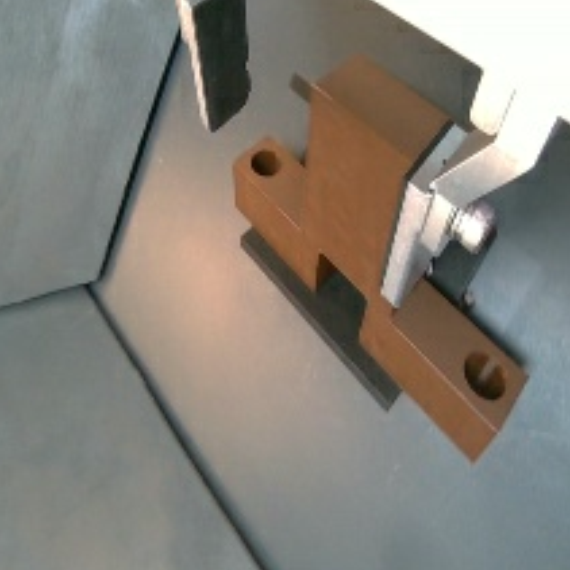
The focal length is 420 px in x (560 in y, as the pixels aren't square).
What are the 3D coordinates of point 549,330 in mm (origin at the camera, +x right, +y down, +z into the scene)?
(135, 18, 216)

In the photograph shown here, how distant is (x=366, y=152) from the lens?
0.172 metres

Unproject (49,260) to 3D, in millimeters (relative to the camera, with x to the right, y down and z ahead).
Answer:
(-220, -17, 389)

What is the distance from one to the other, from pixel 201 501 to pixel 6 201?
0.261 meters

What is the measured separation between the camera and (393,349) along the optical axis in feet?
0.711

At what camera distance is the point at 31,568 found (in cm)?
31.0

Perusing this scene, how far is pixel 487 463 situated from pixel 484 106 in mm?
186

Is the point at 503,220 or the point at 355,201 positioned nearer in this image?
the point at 355,201

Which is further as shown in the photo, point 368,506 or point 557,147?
point 368,506

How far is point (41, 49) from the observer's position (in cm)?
33.2

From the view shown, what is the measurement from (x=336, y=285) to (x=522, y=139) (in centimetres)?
17.3

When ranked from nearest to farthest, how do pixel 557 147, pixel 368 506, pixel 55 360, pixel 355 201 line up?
pixel 355 201 < pixel 557 147 < pixel 368 506 < pixel 55 360

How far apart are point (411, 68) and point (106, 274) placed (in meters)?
0.307

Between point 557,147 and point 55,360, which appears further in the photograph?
point 55,360

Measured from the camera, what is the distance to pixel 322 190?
20.4 centimetres

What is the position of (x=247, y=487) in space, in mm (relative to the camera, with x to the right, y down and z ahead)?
(-29, 115, 321)

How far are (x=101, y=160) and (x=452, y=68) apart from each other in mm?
287

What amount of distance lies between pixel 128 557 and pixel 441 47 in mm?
335

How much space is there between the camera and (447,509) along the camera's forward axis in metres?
0.245

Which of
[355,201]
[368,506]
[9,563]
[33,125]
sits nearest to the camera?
[355,201]

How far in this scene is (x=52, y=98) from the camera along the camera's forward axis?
0.344 metres

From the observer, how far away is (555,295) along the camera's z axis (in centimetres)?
21.4

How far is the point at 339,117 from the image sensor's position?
0.174 metres
